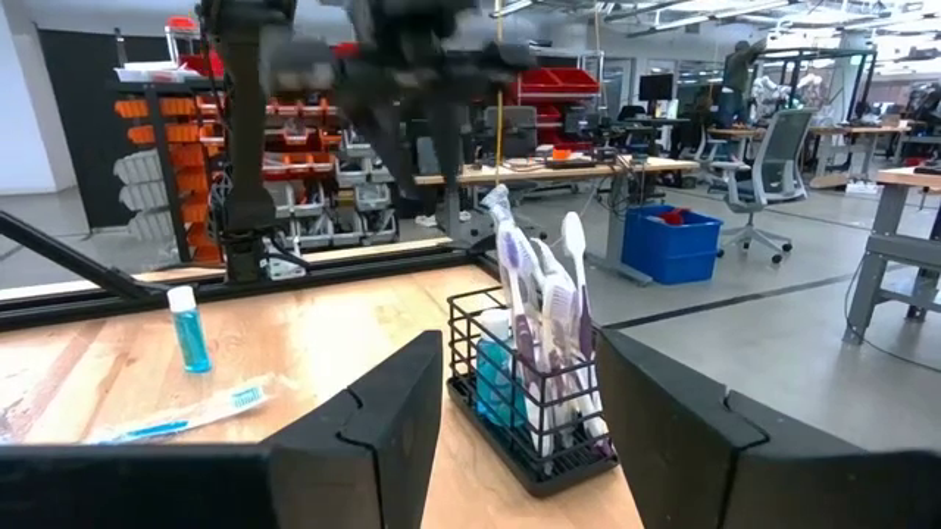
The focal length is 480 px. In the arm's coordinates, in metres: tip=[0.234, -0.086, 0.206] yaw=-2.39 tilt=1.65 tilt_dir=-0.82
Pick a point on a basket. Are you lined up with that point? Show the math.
Basket: at (528, 382)
Where the gripper would land if it went straight down: below the image
Offset right in the image ≈ 0.025 m
Offset up in the image ≈ 0.189 m
Image right, in the arm's axes = (cos(yaw), sin(yaw)) = (cos(-2.39), sin(-2.39)) = (-0.731, -0.683)
Image up, in the arm's axes = (-sin(yaw), cos(yaw)) = (0.683, -0.731)
Move = offset right × image right + offset up × image up = 0.025 × (-0.731, -0.683) + 0.189 × (0.683, -0.731) = (0.111, -0.155) m
New position = tip + move = (0.234, -0.086) + (0.111, -0.155) = (0.345, -0.241) m
Distance to move = √(0.111² + (-0.155)²) = 0.191 m
Lined up (within 0.02 m)? 0.191 ≥ 0.02, so no
